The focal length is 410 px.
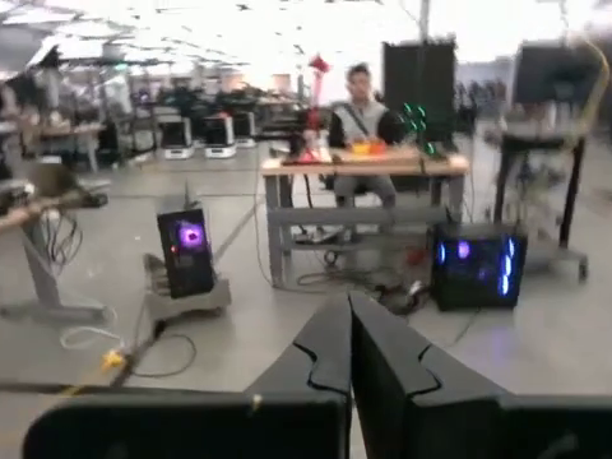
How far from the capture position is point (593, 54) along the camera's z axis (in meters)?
2.30

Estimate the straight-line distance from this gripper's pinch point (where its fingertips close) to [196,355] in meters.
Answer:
2.19

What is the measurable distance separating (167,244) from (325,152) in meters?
1.11

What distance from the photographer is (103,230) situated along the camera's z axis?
391.9cm

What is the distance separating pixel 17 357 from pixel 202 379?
1.04 meters

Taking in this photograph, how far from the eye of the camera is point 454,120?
2.69 m

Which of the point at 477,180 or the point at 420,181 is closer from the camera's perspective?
the point at 420,181

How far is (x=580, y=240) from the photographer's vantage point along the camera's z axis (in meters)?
3.28

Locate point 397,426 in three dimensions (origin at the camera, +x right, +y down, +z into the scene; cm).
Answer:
(1.5, 3.1, 6.5)

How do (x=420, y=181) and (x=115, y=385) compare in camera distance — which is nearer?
(x=115, y=385)

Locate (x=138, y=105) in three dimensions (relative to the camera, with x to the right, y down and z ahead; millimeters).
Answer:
(-2033, -1507, 5006)

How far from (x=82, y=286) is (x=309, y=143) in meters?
1.86

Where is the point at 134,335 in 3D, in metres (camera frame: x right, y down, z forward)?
(-0.955, 0.593, 2.286)

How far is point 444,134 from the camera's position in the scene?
8.975 feet

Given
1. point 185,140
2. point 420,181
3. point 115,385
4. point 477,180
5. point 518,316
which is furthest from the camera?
point 185,140

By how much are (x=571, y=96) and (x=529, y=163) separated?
593mm

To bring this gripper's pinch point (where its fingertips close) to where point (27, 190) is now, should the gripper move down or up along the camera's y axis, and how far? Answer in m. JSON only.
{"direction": "up", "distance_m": 0.229}

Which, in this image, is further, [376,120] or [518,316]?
[376,120]

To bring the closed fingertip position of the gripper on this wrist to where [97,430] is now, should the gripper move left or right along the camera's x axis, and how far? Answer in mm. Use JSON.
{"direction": "left", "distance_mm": 29}

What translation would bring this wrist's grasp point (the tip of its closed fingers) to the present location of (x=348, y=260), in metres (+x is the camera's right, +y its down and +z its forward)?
(0.313, 0.217, 3.028)

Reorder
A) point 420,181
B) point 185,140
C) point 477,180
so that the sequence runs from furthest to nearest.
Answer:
point 185,140
point 477,180
point 420,181

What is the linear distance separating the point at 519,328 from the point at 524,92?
1.41m

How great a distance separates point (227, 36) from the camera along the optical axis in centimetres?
459.2

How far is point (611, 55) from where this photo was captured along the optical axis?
7.537 ft

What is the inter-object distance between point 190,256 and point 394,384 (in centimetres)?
237.1

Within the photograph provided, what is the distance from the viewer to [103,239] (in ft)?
12.24

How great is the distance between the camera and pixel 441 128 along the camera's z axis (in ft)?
9.03
